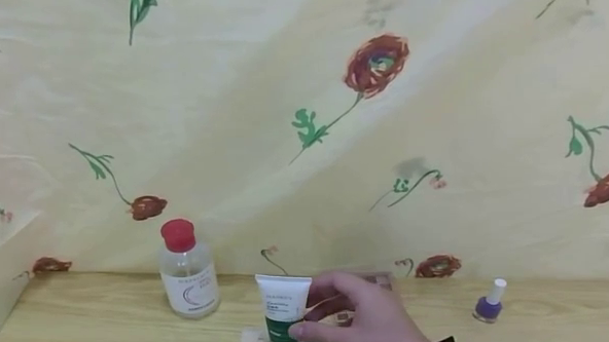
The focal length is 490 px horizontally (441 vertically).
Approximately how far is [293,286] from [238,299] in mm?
313

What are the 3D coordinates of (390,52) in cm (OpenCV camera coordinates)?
(8.7, -13.3, 54.2)

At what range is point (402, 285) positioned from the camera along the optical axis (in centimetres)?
74.9

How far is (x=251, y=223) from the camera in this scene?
70.0 centimetres

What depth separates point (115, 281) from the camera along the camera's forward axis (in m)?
0.772

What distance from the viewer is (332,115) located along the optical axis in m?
0.590

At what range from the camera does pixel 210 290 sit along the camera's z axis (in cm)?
68.2

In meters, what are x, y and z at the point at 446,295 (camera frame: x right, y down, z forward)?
(0.217, 0.211, 0.744)

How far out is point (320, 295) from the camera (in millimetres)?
491

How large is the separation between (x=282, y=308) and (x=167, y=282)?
0.839 feet

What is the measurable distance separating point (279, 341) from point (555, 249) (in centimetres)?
46.5

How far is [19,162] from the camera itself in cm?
61.9

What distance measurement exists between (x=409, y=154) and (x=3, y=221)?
0.540 m

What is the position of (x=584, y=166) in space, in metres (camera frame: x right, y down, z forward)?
(0.341, -0.003, 0.640)

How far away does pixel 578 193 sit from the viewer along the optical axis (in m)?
0.660

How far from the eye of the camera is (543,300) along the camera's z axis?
740 millimetres
